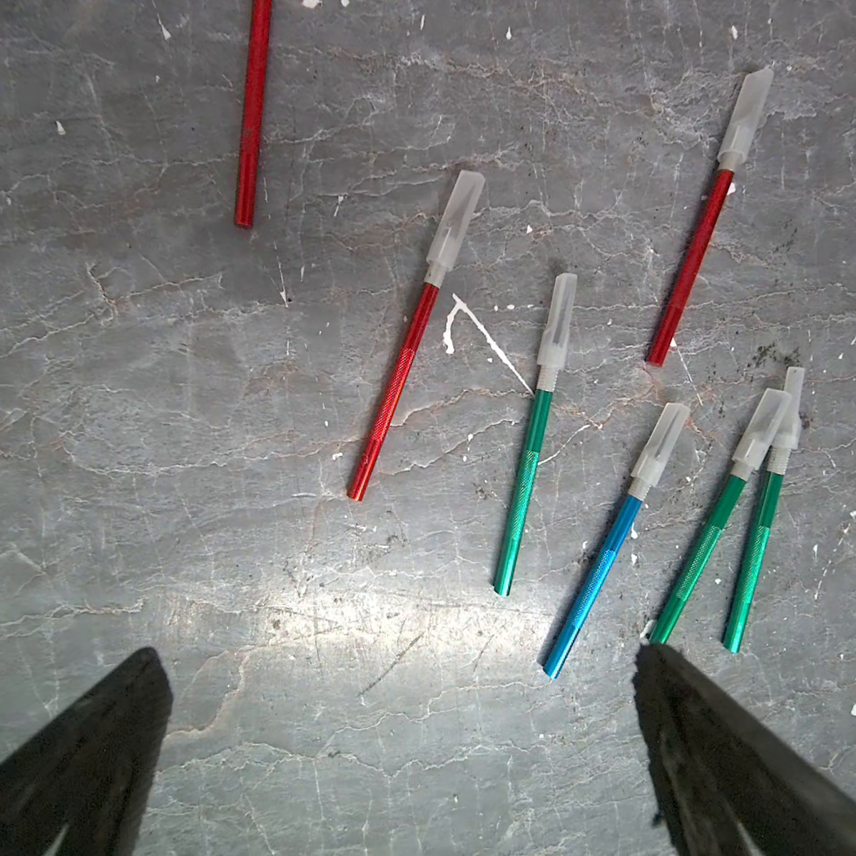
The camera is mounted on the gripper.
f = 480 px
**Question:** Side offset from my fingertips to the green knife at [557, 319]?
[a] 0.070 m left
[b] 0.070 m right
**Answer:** [b] 0.070 m right

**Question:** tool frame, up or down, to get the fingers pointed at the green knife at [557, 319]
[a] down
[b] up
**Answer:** [b] up

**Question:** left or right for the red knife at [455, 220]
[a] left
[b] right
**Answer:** [b] right

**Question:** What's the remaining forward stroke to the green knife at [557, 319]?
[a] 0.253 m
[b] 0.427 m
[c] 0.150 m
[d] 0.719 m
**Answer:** [c] 0.150 m

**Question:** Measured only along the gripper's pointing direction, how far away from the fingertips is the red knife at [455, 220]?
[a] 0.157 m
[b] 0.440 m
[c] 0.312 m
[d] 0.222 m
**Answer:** [a] 0.157 m

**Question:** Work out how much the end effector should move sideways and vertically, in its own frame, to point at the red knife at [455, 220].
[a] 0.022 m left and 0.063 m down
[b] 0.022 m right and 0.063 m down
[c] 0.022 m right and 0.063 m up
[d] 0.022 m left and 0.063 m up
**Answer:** [c] 0.022 m right and 0.063 m up

